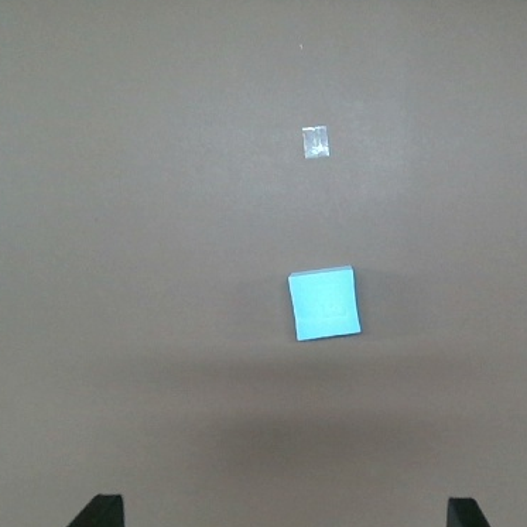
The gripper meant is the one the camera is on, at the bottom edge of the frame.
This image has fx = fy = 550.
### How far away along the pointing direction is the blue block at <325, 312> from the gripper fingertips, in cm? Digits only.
34.7

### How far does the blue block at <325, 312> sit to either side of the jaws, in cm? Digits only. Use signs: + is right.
1.3

